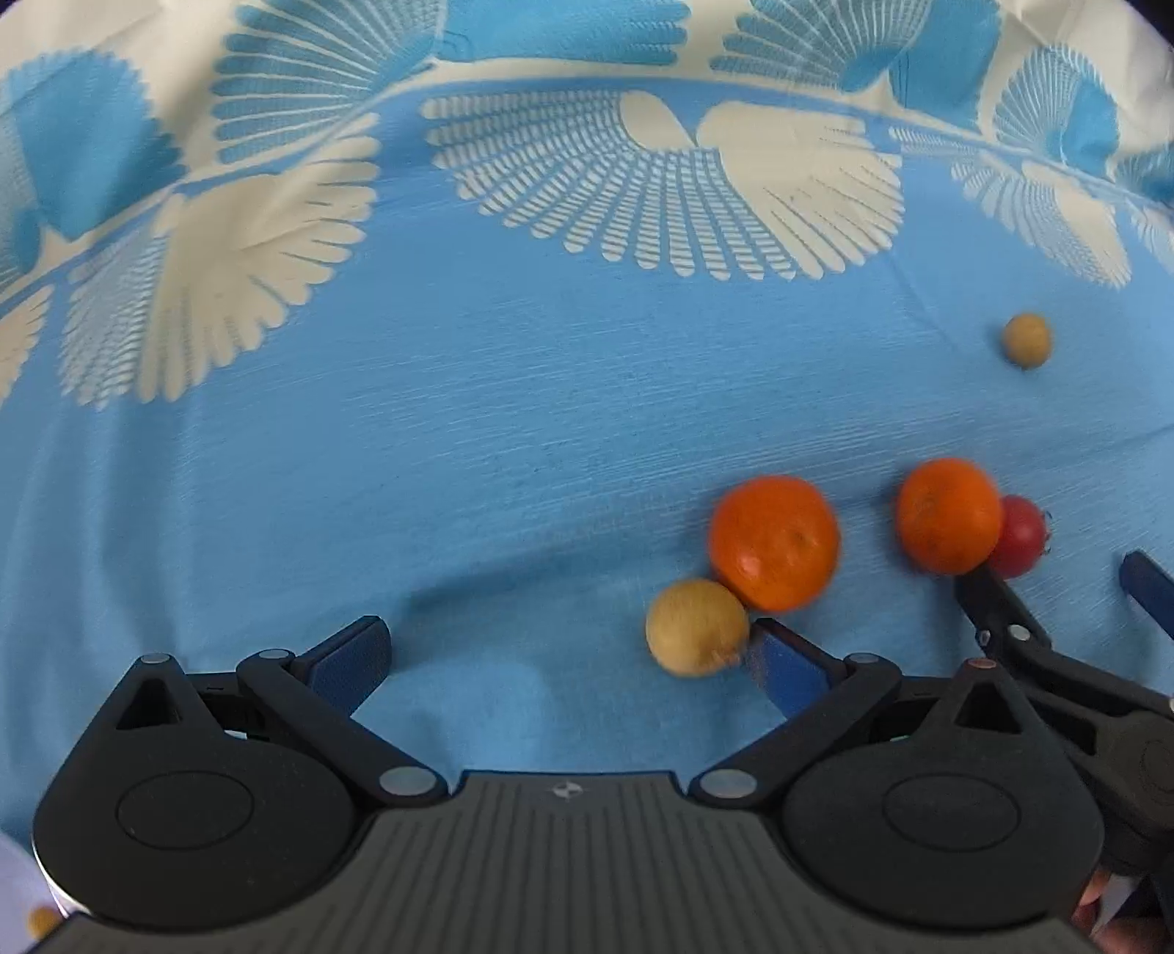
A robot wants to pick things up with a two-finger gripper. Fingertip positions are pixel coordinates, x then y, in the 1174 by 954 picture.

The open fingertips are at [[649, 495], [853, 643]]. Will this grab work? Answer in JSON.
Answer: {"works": true}

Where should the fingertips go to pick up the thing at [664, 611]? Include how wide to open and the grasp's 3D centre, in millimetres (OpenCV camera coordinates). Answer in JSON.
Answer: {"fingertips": [[648, 508], [849, 641]], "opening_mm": 72, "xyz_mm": [51, 24, 149]}

